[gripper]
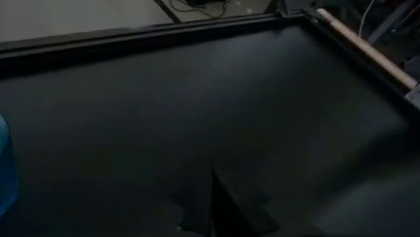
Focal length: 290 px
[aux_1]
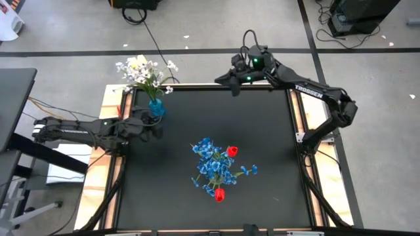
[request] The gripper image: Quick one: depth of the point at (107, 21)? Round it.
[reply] 1.87 meters.
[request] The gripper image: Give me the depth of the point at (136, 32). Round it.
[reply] 0.42 meters.
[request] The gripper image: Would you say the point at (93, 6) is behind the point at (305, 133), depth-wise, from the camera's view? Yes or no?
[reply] Yes.
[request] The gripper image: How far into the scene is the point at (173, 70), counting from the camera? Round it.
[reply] 0.43 meters.
